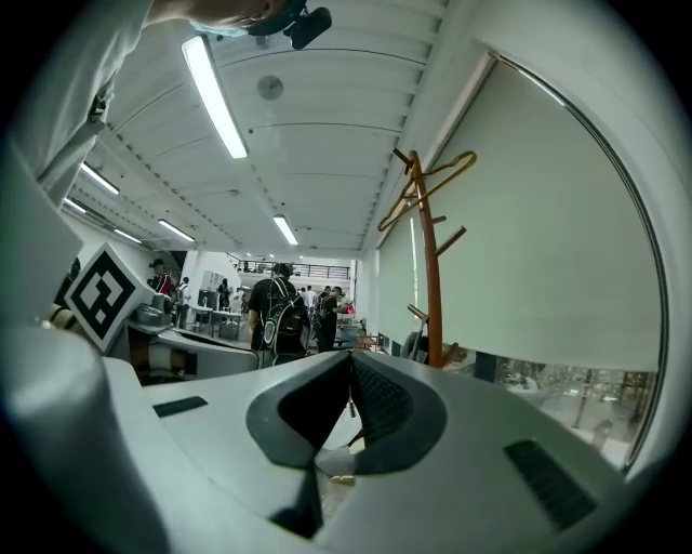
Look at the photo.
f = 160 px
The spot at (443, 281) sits 118 centimetres from the camera.
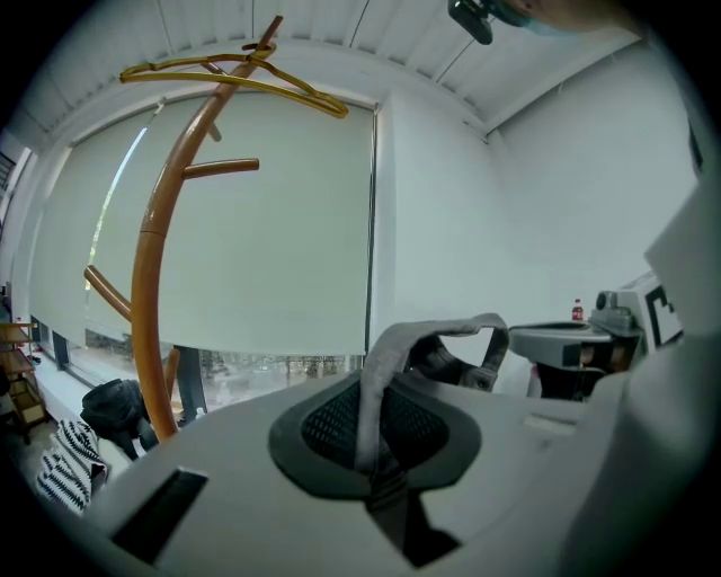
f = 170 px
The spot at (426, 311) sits 64 centimetres from the camera.
